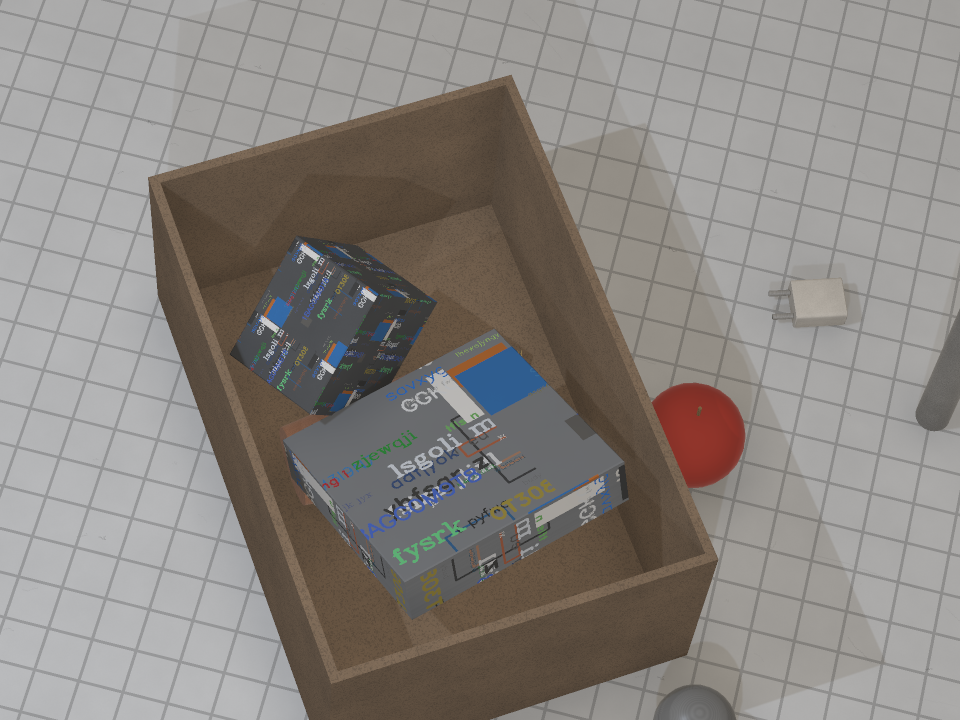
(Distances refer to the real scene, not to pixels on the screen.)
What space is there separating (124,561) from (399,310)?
10.63 inches

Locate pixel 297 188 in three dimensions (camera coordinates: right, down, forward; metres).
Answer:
(-0.127, -0.119, 2.096)

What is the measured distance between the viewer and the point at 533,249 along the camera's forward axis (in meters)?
2.13

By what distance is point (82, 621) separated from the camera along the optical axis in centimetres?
206.1

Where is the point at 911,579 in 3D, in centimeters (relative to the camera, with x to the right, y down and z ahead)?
(30.1, 15.3, 211.0)

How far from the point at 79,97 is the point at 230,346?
23.7 centimetres

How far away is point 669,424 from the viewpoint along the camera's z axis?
208.3 centimetres

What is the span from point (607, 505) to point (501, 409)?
9.7cm

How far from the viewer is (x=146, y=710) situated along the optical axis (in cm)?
203.5

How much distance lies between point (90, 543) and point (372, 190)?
12.48 inches

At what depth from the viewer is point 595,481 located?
76.55 inches

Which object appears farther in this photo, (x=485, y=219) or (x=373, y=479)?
(x=485, y=219)

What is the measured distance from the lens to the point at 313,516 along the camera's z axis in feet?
6.90

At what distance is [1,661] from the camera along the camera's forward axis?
6.709 ft

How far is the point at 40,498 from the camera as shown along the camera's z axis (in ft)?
6.89

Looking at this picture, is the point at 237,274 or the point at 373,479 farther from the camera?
the point at 237,274
